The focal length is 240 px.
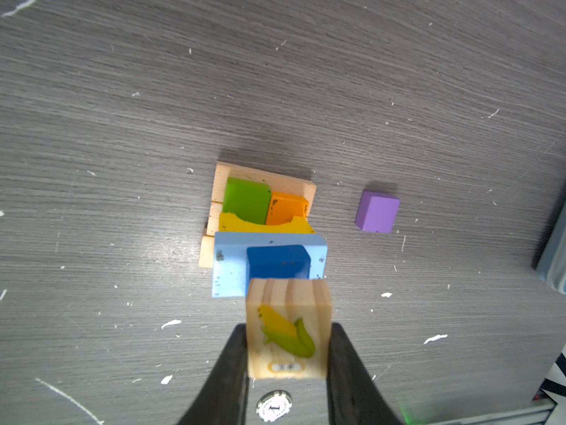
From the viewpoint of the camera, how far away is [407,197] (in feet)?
0.728

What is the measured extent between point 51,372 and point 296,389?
0.736 ft

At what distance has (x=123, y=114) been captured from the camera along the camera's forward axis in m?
0.150

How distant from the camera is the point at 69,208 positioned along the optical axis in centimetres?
16.1

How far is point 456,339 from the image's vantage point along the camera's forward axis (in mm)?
310

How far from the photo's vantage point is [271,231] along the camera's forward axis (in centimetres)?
13.9

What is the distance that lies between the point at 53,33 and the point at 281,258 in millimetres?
172

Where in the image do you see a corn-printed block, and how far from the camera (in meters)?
(287, 331), 0.080 meters

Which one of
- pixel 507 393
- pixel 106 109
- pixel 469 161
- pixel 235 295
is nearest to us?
pixel 235 295

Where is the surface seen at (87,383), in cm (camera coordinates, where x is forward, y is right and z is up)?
(20.9, -16.7, -13.6)

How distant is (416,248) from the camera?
0.245 metres

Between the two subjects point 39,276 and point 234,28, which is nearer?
point 234,28

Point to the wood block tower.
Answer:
[263, 224]

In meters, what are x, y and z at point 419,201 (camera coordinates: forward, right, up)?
(0.227, 0.131, 0.010)

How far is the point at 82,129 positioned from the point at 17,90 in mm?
34

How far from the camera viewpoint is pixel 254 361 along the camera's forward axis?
82 mm

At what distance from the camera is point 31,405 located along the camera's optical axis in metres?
0.204

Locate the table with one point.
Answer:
[85,147]

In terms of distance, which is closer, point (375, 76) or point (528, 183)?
point (375, 76)

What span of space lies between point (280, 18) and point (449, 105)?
15.7 cm
